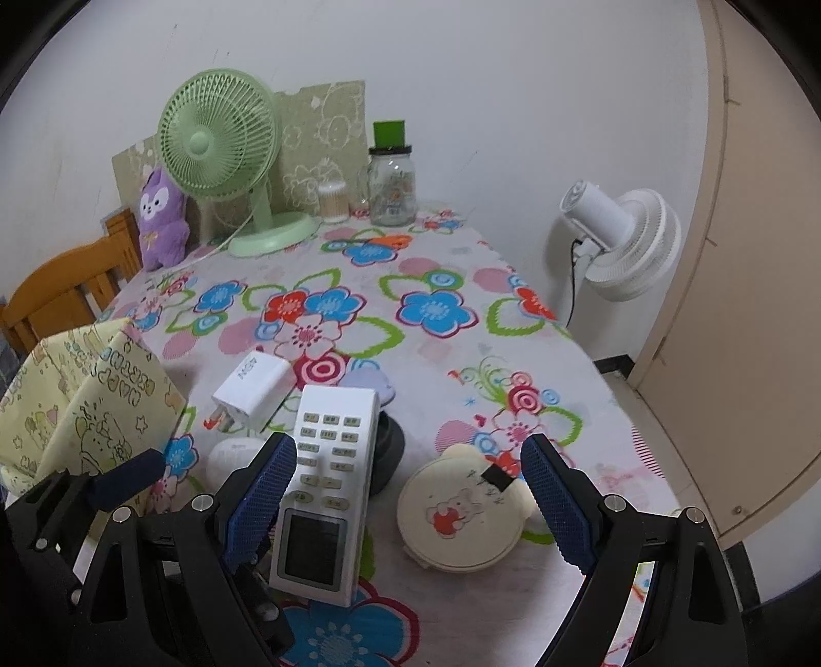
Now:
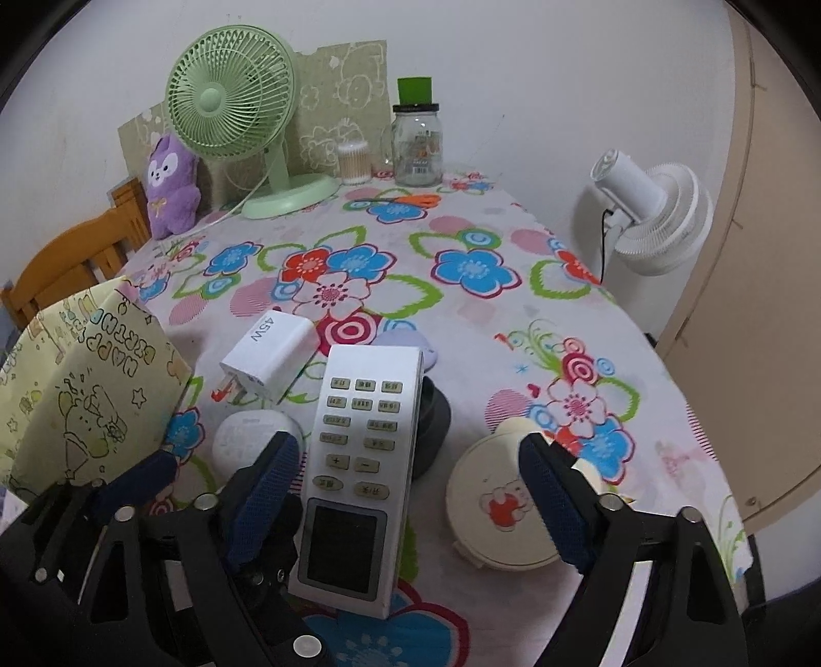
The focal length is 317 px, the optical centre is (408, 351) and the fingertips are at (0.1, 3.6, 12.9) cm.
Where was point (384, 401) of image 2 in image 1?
[346, 433]
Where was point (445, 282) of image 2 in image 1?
[408, 324]
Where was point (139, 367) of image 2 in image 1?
[141, 397]
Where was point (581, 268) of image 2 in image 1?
[538, 303]
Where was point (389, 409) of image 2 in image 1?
[349, 439]
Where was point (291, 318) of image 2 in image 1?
[271, 358]
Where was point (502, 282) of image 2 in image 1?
[460, 322]
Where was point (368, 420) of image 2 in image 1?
[333, 448]
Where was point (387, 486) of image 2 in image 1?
[348, 499]
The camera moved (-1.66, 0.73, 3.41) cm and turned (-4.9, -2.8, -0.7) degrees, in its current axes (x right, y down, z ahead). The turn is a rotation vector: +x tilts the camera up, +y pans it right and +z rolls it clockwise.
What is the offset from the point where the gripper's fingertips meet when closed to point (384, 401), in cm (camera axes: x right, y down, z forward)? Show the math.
Match in image 1: (346, 433)
Lens distortion: too large to triangulate
Depth by eye ≈ 13.1 cm
Right of the camera = (x − centre x) × depth ÷ focal length = (384 − 408) × 13.1 ÷ 317 = -1.0 cm
Down from the camera = (y − centre y) × depth ÷ focal length = (401 − 351) × 13.1 ÷ 317 = 2.1 cm
Offset = (right, down, depth) − fingertips = (-1.0, 2.1, 13.1) − (0.1, 3.6, 12.9) = (-1.1, -1.5, 0.2) cm
Is that point where the fingertips would close? maybe
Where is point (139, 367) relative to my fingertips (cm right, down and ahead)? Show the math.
Match in image 1: (141, 397)
Lens distortion: too large to triangulate
Depth by eye ≈ 14.6 cm
Right of the camera ≈ -17.0 cm
Down from the camera ≈ 1.0 cm
Offset = (right, down, depth) − fingertips = (-17.0, 1.0, 14.6) − (0.1, 3.6, 12.9) = (-17.1, -2.6, 1.7) cm
Is that point where the fingertips would close? no
